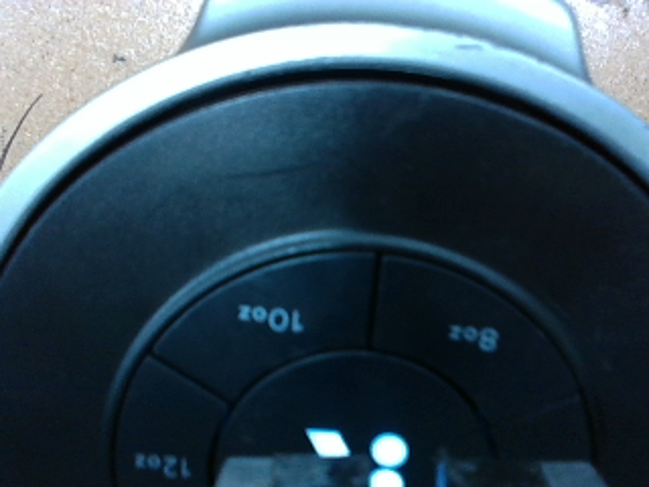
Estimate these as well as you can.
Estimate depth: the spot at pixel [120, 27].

It's roughly 0.366 m from the lens.

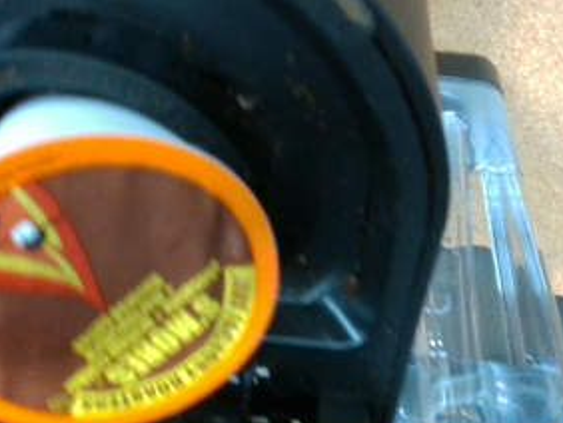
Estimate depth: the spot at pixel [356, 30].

It's roughly 0.078 m from the lens.

